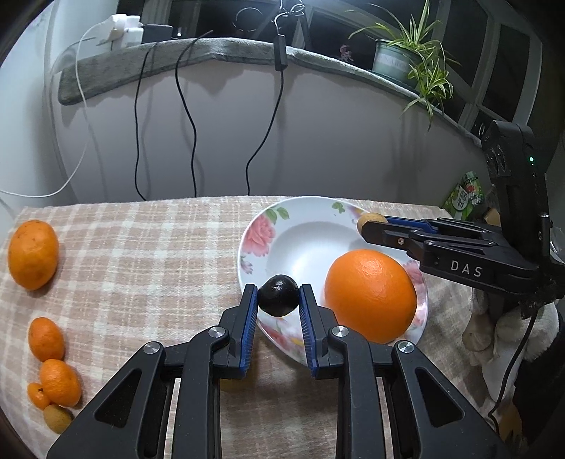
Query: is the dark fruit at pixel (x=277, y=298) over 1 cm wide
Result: Yes
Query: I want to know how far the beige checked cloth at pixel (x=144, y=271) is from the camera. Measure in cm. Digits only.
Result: 16.7
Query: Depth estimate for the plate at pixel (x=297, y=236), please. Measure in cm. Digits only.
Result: 21.3
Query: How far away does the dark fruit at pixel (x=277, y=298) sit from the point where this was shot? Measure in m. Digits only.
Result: 0.107
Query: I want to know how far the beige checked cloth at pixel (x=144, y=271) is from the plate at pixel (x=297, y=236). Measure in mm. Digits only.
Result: 150
